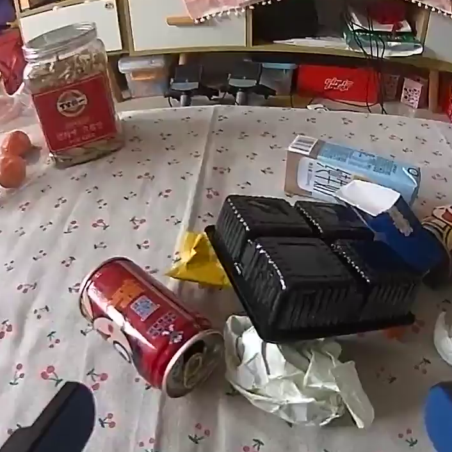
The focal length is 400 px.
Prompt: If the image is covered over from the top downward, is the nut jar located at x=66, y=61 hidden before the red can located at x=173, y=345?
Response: yes

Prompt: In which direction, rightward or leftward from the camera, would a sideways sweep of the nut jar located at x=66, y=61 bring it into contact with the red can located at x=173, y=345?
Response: rightward

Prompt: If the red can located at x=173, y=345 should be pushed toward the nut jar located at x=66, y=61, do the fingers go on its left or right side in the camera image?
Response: right

